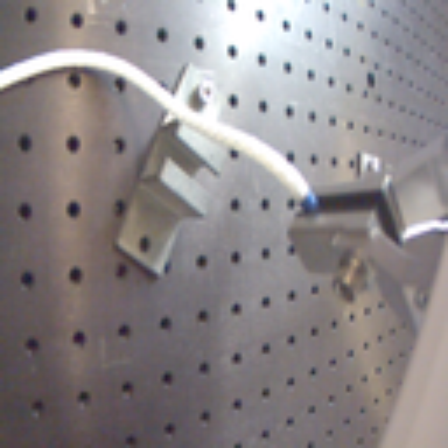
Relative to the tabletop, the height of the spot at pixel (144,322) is 0 cm.
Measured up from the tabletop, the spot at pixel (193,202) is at 3 cm.
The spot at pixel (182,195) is 3 cm above the tabletop.
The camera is 18 cm above the tabletop.
